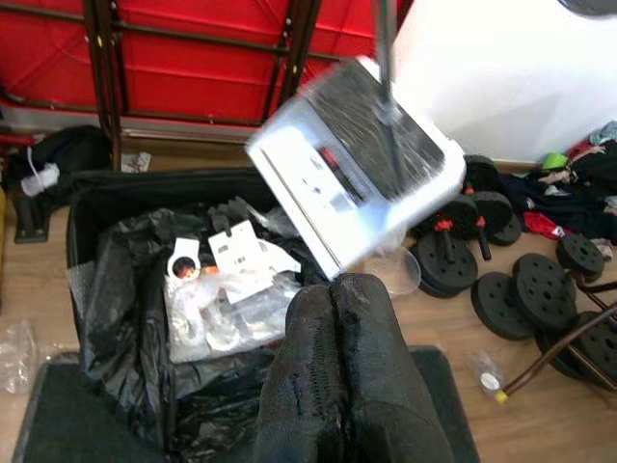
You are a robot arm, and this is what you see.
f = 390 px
1. distance from the spot at (465,346) to the spot at (350,279)? Report lengths in meters. Just the number.
1.110
2. distance from the spot at (93,271) to the spot at (545,264)? Report lengths in meters. Just the number.
1.271
3. distance from the spot at (244,291) to the spot at (122,56)? Report lengths in meters. Just the number.
0.550
4. how far away is the spot at (465,346) from the camera in this shot
Report lengths in meters. Just the number.
1.070
5. which is deeper the spot at (350,279) or the spot at (93,271)
spot at (93,271)
